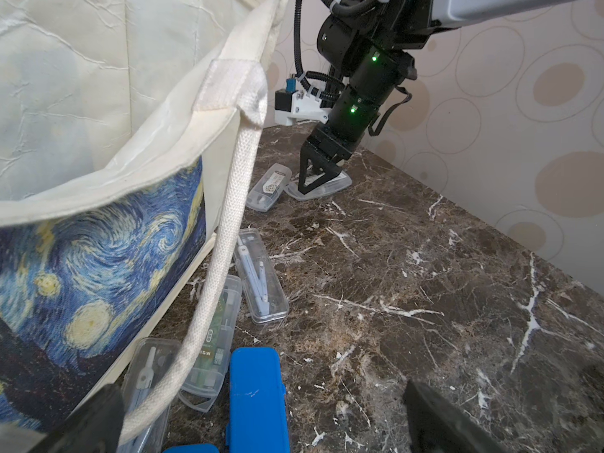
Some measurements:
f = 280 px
The fingertips would come level with the bag handle @ 224,259 after a forward move of 0.109 meters.
To be in line with the bag handle @ 224,259, the fingertips should slide 0.027 meters left.
